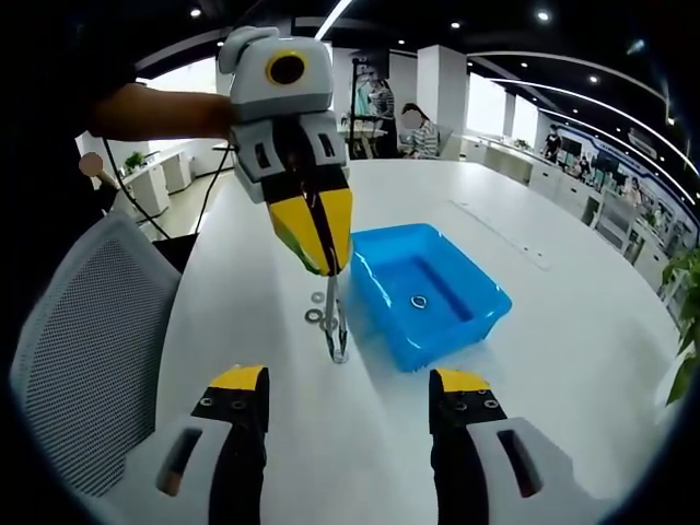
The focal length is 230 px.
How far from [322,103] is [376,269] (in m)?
0.212

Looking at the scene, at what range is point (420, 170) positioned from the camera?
0.754 metres

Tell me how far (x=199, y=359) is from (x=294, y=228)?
0.184 meters

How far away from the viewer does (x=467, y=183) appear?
66.7 cm

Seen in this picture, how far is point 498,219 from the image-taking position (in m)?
0.455

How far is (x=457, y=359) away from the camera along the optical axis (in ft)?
0.647

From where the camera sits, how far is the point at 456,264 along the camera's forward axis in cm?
25.5

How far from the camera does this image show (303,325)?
0.233m

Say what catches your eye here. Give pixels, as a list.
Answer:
- container (470,316)
- tweezers (336,319)

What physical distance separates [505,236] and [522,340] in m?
0.263

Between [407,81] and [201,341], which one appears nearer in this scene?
[201,341]

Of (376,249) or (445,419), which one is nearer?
(445,419)

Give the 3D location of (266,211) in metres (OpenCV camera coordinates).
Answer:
(-0.181, -0.118, 0.459)

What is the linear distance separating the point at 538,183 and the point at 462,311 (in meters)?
2.582

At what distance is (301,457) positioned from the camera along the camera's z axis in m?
0.127

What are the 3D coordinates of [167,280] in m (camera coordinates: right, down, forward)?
(-0.275, 0.020, 0.266)

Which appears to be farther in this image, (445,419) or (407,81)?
(407,81)

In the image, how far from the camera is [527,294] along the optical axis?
26.3 cm
